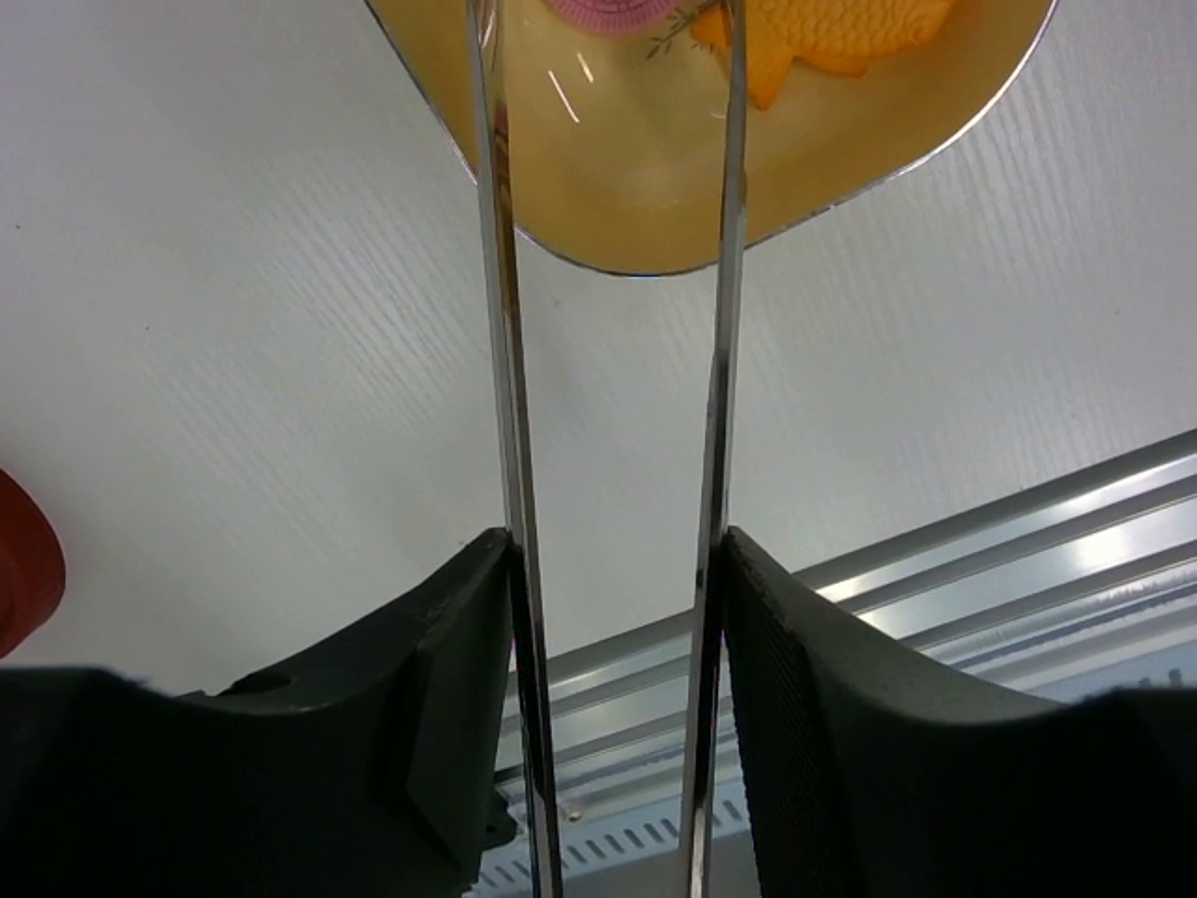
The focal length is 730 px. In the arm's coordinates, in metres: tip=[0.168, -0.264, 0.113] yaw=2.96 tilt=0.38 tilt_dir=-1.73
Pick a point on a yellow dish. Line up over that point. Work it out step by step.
Yellow dish: at (618, 120)
Where the gripper would land: (619, 359)
Error right in the image ≈ 0.001 m
Error up in the image ≈ 0.073 m
Image right, in the arm's axes = (cos(yaw), sin(yaw)) = (cos(2.96), sin(2.96)) = (-0.984, 0.181)
Image up, in the arm's axes = (-sin(yaw), cos(yaw)) = (-0.181, -0.984)
Move = error right × image right + error up × image up = 0.001 × (-0.984, 0.181) + 0.073 × (-0.181, -0.984) = (-0.014, -0.072) m
New position = tip + move = (0.168, -0.264) + (-0.014, -0.072) = (0.154, -0.336) m
Distance to move = √((-0.014)² + (-0.072)²) = 0.073 m
Already lined up (within 0.02 m)? 0.073 ≥ 0.02, so no
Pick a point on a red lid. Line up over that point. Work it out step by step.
Red lid: at (30, 552)
Where the gripper would land: (619, 359)
Error right in the image ≈ -0.226 m
Error up in the image ≈ -0.074 m
Image right, in the arm's axes = (cos(yaw), sin(yaw)) = (cos(2.96), sin(2.96)) = (-0.984, 0.181)
Image up, in the arm's axes = (-sin(yaw), cos(yaw)) = (-0.181, -0.984)
Move = error right × image right + error up × image up = -0.226 × (-0.984, 0.181) + (-0.074) × (-0.181, -0.984) = (0.236, 0.032) m
New position = tip + move = (0.168, -0.264) + (0.236, 0.032) = (0.404, -0.232) m
Distance to move = √(0.236² + 0.032²) = 0.238 m
Already lined up (within 0.02 m)? 0.238 ≥ 0.02, so no
